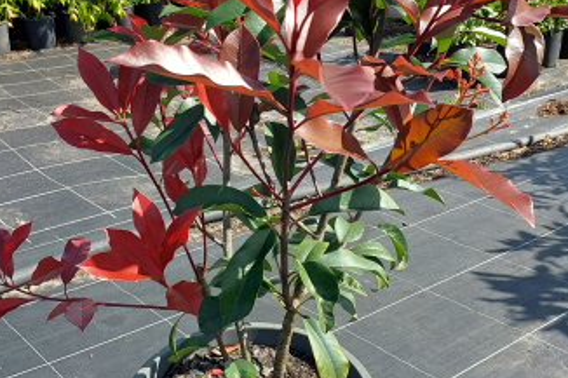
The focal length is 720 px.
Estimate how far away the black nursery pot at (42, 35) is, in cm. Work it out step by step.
Endpoints: (40, 17), (40, 50)
True span: about 28.2 cm
Span in the image = 50 - 17 = 33 px
Distance from the camera = focal length * true span / span in the image = 720 * 28.2 / 33 = 615.3 cm
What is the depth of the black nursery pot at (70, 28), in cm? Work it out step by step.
Endpoints: (61, 12), (81, 45)
True span: about 34.9 cm
Span in the image = sqrt((81 - 61)^2 + (45 - 12)^2) = 39 px
Distance from the camera = focal length * true span / span in the image = 720 * 34.9 / 39 = 644.3 cm
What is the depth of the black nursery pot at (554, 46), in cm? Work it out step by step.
Endpoints: (555, 30), (551, 68)
True span: about 31.4 cm
Span in the image = sqrt((555 - 551)^2 + (68 - 30)^2) = 38 px
Distance from the camera = focal length * true span / span in the image = 720 * 31.4 / 38 = 594.9 cm
